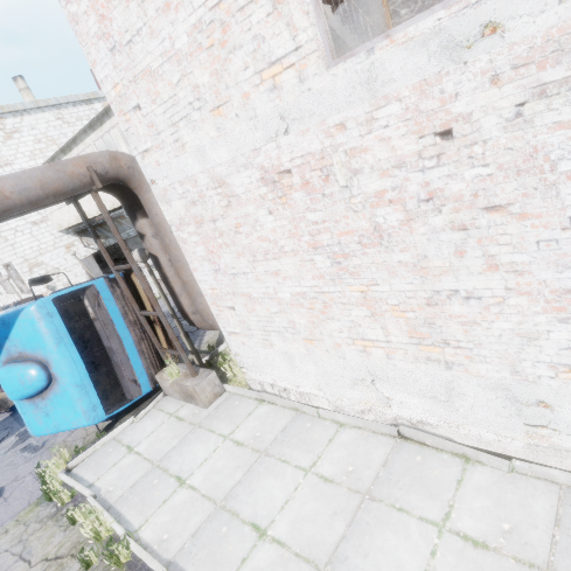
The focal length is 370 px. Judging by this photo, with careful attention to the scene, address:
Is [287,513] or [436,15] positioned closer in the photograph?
[436,15]

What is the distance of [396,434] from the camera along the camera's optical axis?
5.37 meters

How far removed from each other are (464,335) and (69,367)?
24.5ft

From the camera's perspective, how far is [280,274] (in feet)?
18.3

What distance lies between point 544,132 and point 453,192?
818mm

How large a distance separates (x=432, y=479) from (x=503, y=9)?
15.9 feet

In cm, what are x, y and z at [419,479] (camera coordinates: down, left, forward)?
(249, -173, 466)

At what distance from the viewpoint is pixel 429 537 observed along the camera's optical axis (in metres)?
3.99

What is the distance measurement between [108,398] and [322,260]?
757cm

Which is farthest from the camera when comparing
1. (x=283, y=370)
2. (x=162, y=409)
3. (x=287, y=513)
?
(x=162, y=409)

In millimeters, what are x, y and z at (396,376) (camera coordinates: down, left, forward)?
(1263, -1545, 5066)

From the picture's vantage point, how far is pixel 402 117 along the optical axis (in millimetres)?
3407

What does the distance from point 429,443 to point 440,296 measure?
2320 millimetres

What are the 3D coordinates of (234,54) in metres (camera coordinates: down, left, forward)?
(-2.56, 0.56, 4.24)

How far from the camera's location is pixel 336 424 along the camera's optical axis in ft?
20.1

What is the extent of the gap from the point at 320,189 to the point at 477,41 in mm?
2020

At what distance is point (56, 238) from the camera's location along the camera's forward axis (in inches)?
896

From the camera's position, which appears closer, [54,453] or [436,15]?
[436,15]

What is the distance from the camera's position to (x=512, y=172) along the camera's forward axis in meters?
3.05

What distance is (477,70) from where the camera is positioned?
288cm

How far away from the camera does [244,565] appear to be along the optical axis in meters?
4.52

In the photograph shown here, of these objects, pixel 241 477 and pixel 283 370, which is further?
pixel 283 370

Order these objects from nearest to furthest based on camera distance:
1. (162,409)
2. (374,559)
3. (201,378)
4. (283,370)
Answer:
(374,559)
(283,370)
(201,378)
(162,409)
